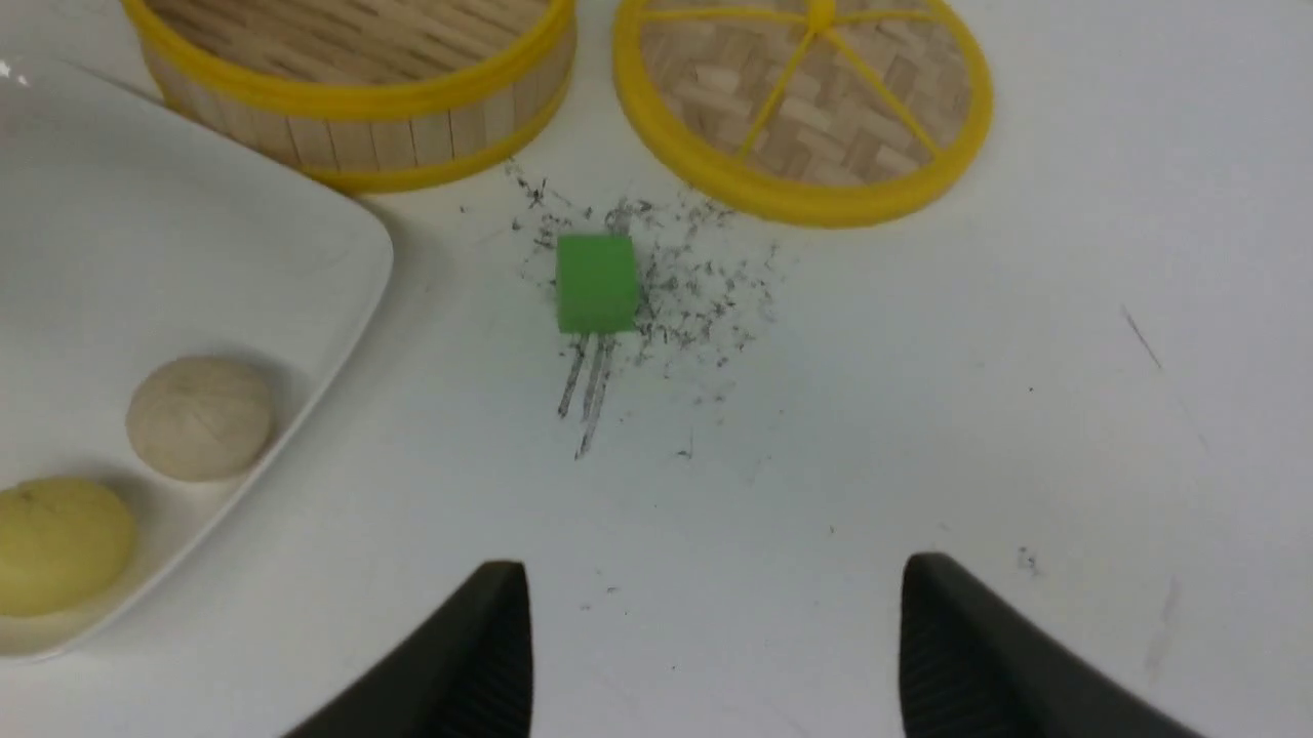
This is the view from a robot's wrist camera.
> is the green cube seen at <595, 257> down or up from the basket seen at <390, 93> in the photo? one word answer
down
> Is the width of the green cube seen at <595, 257> too great for fingers that open to 9 cm? Return a boolean.
false
> The green cube seen at <595, 257> is the destination. Which way should the basket seen at <390, 93> be pushed: left or right?
right
